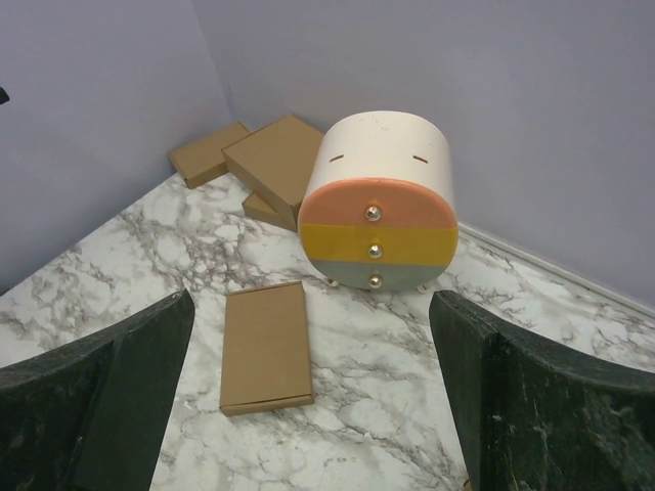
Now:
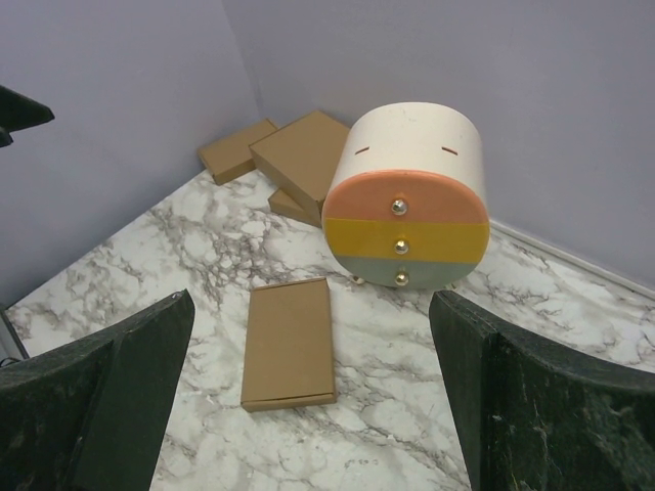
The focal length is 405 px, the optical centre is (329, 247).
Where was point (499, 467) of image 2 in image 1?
on the gripper
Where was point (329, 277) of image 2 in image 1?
[304, 280]
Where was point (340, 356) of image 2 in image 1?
[316, 358]
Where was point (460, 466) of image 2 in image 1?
[433, 460]
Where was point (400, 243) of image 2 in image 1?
[374, 248]
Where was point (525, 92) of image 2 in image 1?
[490, 103]
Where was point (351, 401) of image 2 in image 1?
[328, 401]
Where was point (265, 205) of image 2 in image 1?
[239, 209]
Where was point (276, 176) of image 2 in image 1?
[250, 180]
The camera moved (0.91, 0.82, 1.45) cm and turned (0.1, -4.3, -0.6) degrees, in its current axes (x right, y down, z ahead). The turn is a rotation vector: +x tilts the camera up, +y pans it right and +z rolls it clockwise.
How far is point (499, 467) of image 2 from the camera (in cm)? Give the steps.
In image 1: it moves with the camera, so can't triangulate
Depth: about 9.3 cm
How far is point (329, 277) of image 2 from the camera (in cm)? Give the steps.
In image 1: (304, 280)
Lens distortion: small
Without the rotation = (304, 280) rotated by (-0.1, 4.3, 0.6) degrees = (334, 281)
Parallax in x = 334 - 329 = 5 px, too small to triangulate
Depth: about 71.8 cm
